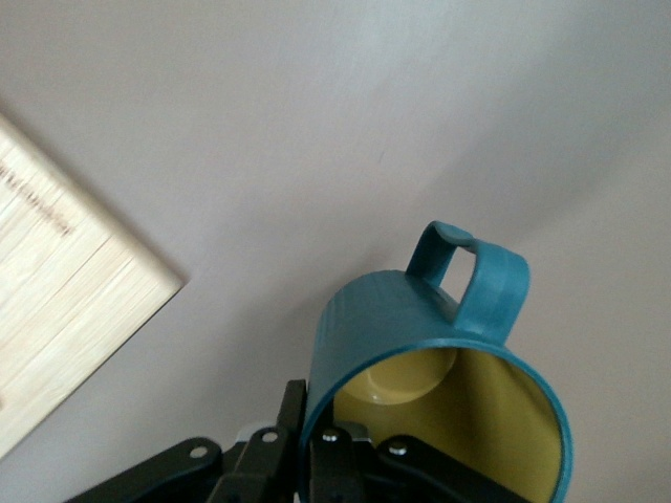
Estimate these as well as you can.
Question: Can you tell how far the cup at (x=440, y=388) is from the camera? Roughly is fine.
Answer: 20 cm

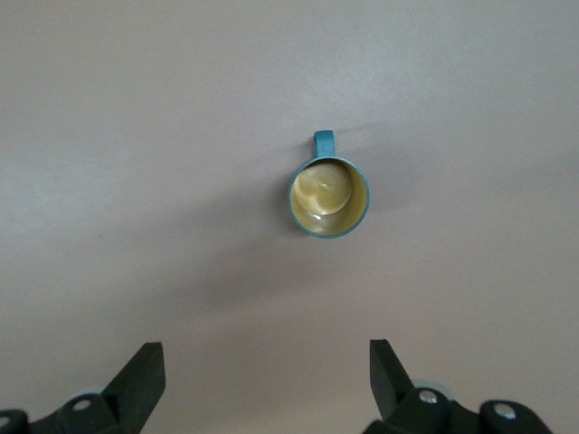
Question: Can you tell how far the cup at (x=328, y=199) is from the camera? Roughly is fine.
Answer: 44 cm

